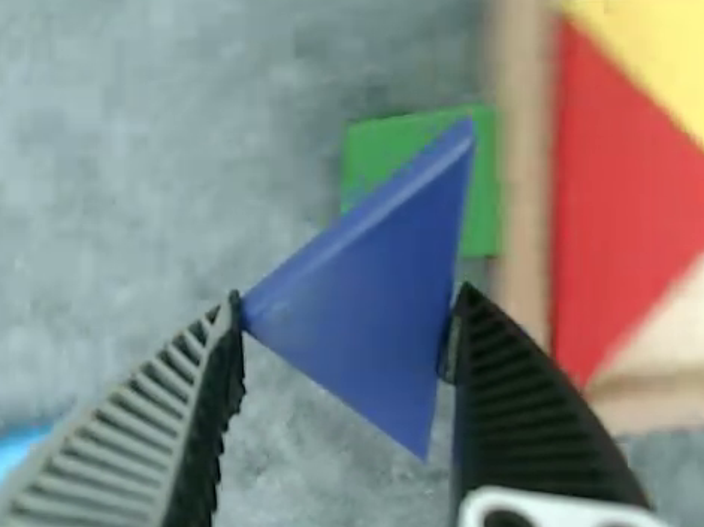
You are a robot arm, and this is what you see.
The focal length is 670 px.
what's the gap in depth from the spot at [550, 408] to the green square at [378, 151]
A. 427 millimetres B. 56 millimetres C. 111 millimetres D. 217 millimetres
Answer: B
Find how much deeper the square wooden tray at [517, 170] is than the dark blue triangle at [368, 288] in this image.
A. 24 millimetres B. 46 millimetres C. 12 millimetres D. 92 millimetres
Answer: B
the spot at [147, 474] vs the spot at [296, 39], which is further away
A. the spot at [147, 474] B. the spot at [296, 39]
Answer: B
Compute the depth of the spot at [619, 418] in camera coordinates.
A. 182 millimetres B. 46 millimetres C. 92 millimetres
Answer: A
